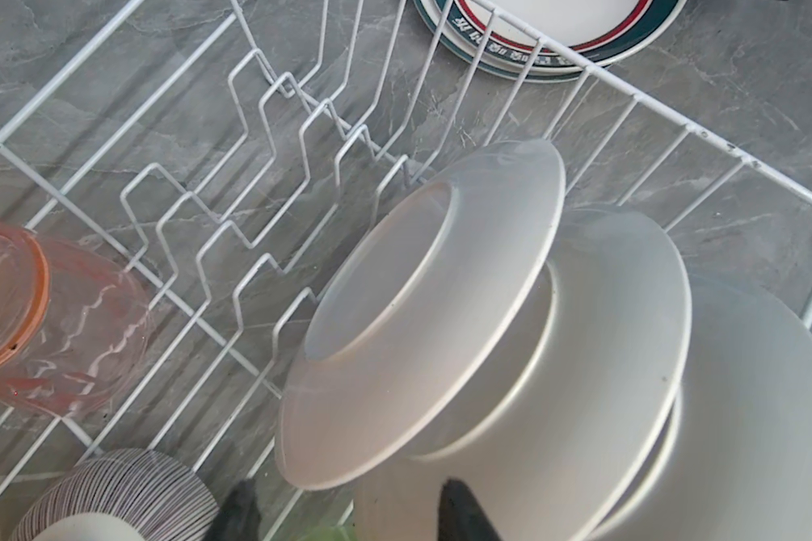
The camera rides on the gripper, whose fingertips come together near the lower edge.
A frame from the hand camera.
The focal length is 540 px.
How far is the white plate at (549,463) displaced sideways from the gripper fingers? 6.4 cm right, approximately.
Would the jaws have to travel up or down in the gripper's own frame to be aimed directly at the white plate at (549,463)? The gripper should go down.
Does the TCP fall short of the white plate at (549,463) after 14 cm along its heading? no
